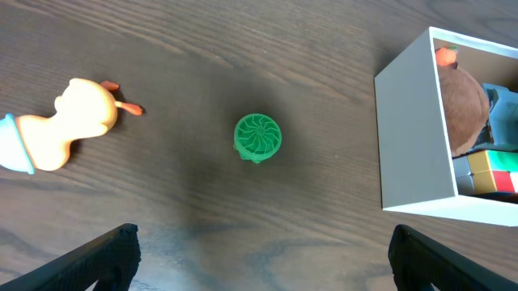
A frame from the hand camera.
Which way across the photo must the blue cap at column 14, row 160 be dragged so that it reaches the box at column 416, row 162? Choose right or left.
A) right
B) left
A
Is the straight-line distance between the gripper's fingertips and the green round toy at column 257, row 137 at most 0.09 meters?
A) Yes
B) No
B
Quick check: if the gripper pushes 0.07 meters straight ahead, do the fingertips go beyond the blue cap at column 14, row 160?
A) No
B) Yes
A
